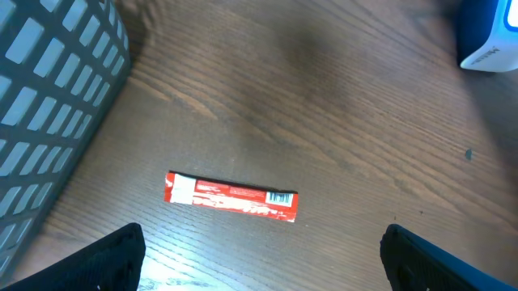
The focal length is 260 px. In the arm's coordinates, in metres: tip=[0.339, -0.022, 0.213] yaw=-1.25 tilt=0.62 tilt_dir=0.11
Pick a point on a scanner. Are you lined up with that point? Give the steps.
Scanner: at (490, 32)
Where the gripper would land if lowered vertically: (232, 202)
Gap right in the image: about 0.308 m
Gap up in the image: about 0.208 m
Image right, in the arm's axes = (cos(yaw), sin(yaw)) = (cos(-1.25), sin(-1.25)) = (0.315, -0.949)
Image up, in the arm's axes = (-sin(yaw), cos(yaw)) = (0.949, 0.315)
Move = gap right * image right + gap up * image up = 0.308 * (0.315, -0.949) + 0.208 * (0.949, 0.315) = (0.294, -0.227) m
Target = tip + move = (0.339, -0.022) + (0.294, -0.227) = (0.633, -0.249) m
Length of the move = sqrt(0.294^2 + (-0.227)^2) = 0.371 m
Lined up (within 0.02 m)? 0.371 >= 0.02, so no
